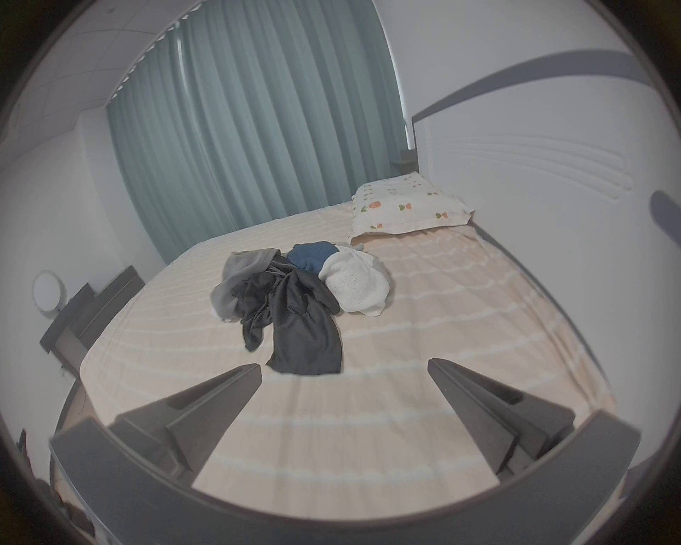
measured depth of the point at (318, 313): 37.4 centimeters
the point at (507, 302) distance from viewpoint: 29.0 centimeters
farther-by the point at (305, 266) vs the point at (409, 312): 12.3 centimeters
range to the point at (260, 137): 120.8 centimeters
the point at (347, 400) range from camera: 24.0 centimeters
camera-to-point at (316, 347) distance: 32.0 centimeters
